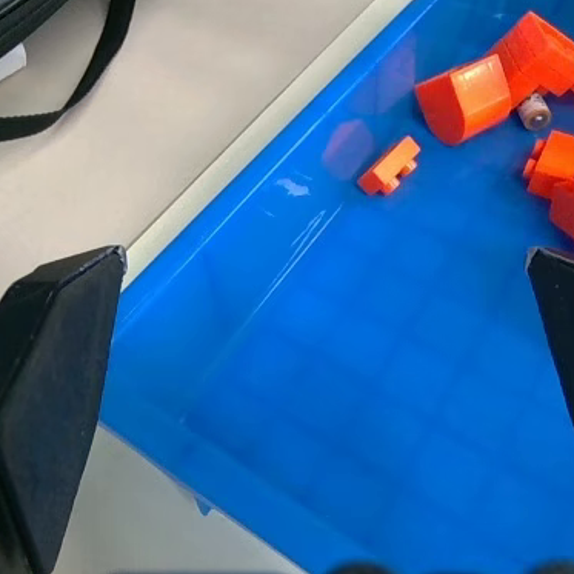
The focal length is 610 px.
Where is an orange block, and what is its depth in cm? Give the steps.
Position in the image: (467, 100)
Edges: (425, 118), (506, 86)
Apparent size = sqrt((506 - 425)^2 + (118 - 86)^2) = 87 px
True size: about 3.8 cm
Depth = focal length * true size / apparent size = 610 * 3.8 / 87 = 26.6 cm
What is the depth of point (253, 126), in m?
0.305
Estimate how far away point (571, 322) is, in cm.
9.1
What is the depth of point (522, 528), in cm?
17.8
